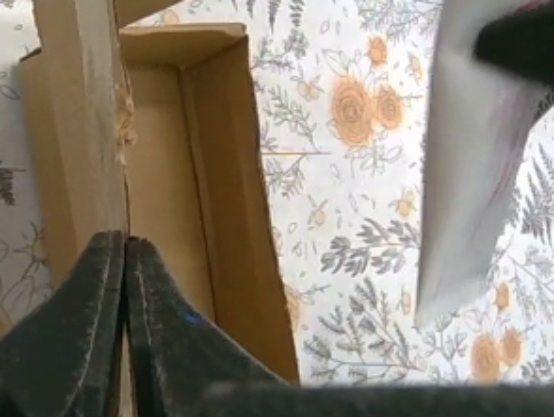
- Who's farther from the camera here, the box at pixel 195,161 or point 72,295?
- The box at pixel 195,161
- please estimate depth for point 142,293
- About 0.109 m
- I'd like the distance from the camera to point 155,297.
- About 0.108 m
- What's the camera's distance to point 157,357?
- About 0.085 m
- Is point 132,310 further away from the camera than point 97,234?
- Nope
- Could you work out the distance between point 72,295 and the box at pixel 195,161?
- About 0.256 m
- From this vantage point, how far off is point 509,189?
- About 0.293 m
